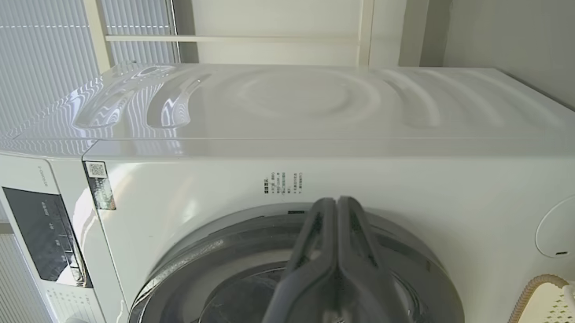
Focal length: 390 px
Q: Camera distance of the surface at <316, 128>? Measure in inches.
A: 18.8 in.
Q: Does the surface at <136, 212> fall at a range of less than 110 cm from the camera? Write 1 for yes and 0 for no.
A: 1
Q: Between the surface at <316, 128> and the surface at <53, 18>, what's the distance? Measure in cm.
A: 106.5 cm.
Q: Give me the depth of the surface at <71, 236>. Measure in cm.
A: 48.7 cm.
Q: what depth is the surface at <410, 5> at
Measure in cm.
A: 110.9 cm.
